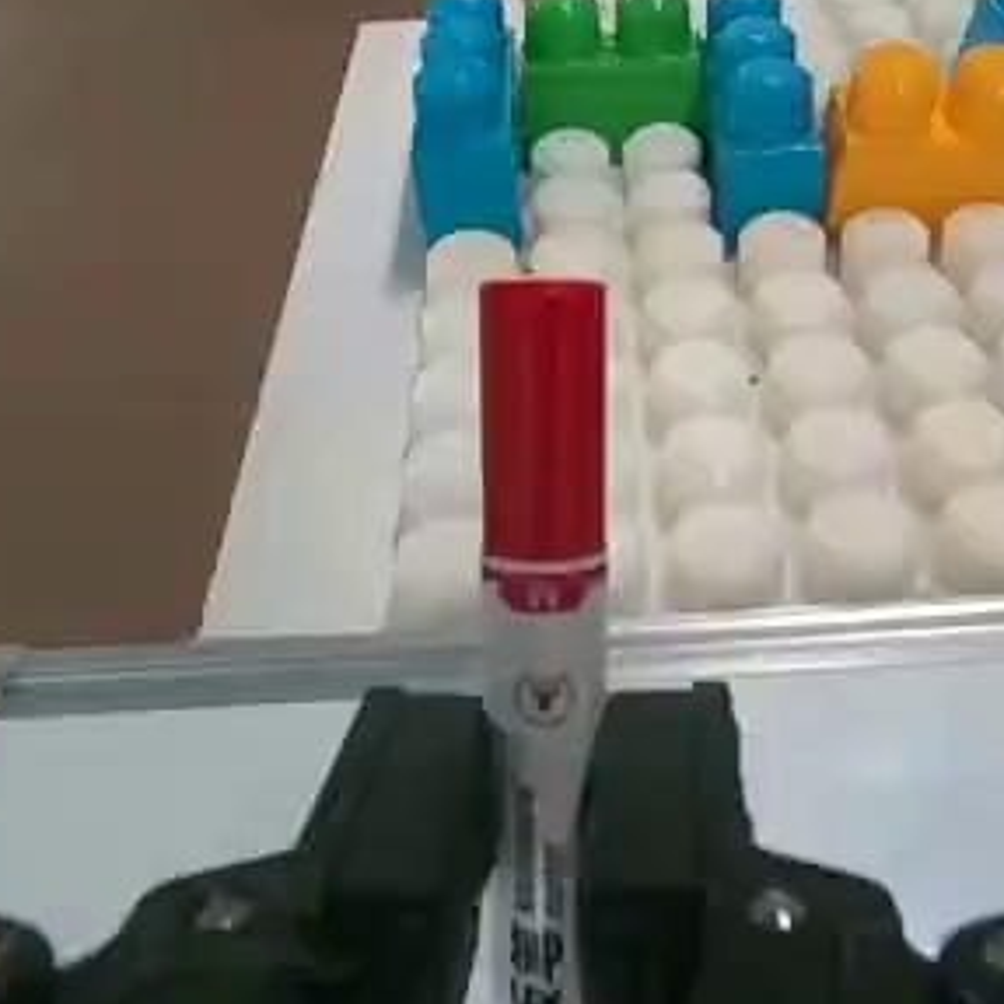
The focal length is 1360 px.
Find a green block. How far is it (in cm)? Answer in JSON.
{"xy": [617, 82], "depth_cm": 46.5}
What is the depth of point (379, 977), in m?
0.11
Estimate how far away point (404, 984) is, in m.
0.11
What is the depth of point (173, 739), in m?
0.28
